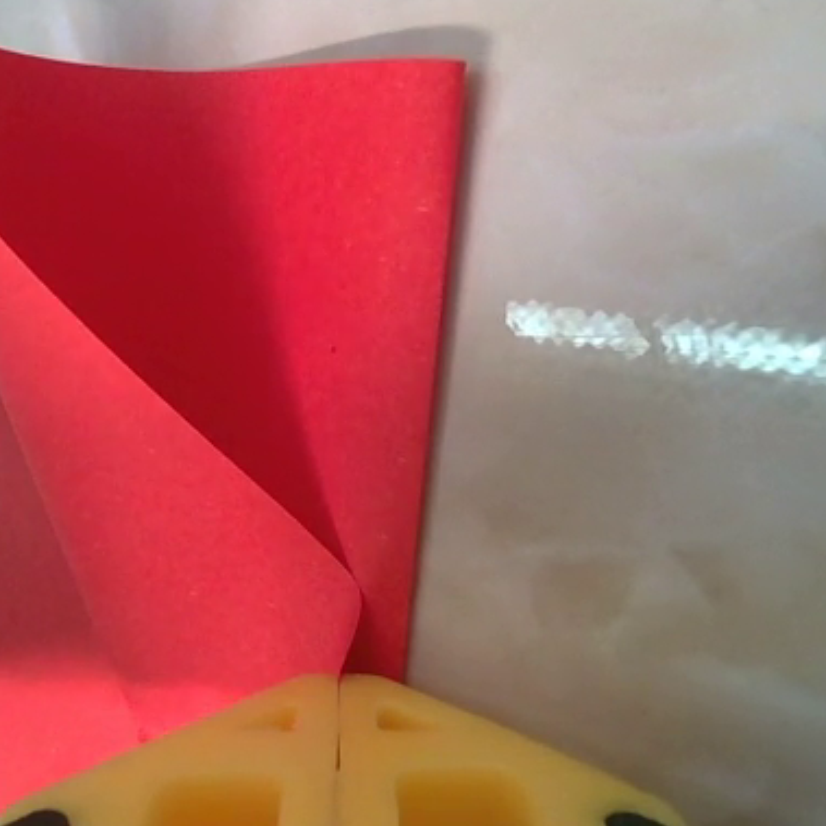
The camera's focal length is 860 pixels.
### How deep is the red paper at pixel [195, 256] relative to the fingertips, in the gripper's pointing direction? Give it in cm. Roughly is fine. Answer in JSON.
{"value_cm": 3}

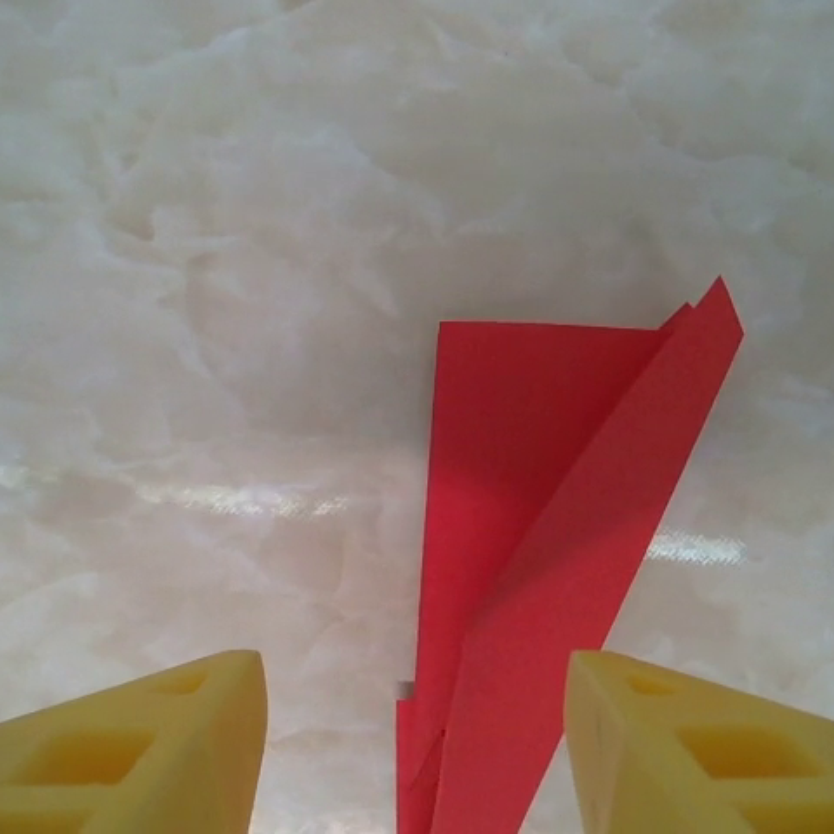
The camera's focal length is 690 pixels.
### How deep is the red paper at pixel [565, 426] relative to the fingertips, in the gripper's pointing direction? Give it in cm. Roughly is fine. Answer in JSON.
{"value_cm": 10}

